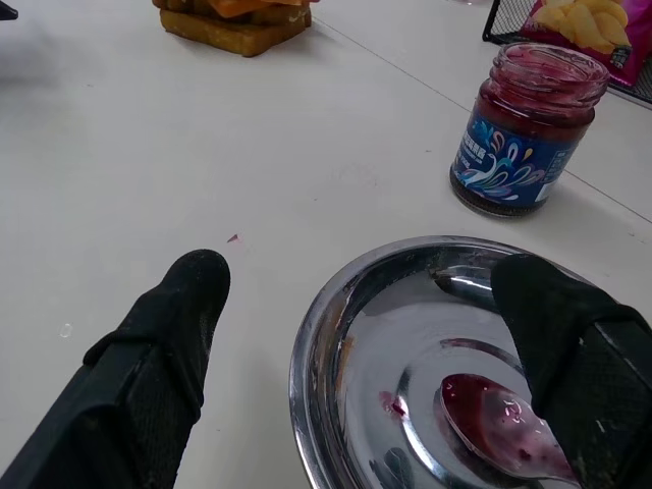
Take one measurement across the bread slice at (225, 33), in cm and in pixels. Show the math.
Actual span ≈ 12.3 cm
Edges: (167, 30), (290, 38)
Apparent span = sqrt((290 - 167)^2 + (38 - 30)^2) = 123 px
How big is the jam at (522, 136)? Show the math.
Actual span ≈ 9.3 cm
Edges: (490, 212), (560, 48)
Apparent span = sqrt((560 - 490)^2 + (212 - 48)^2) = 178 px
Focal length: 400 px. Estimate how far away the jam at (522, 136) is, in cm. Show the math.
Depth = focal length * actual span / apparent span = 400 * 9.3 / 178 = 20.9 cm
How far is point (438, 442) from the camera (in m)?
0.138
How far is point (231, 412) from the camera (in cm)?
14.4
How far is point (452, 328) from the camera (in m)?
0.173
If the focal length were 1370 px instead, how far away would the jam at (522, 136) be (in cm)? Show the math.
Depth = focal length * actual span / apparent span = 1370 * 9.3 / 178 = 71.6 cm
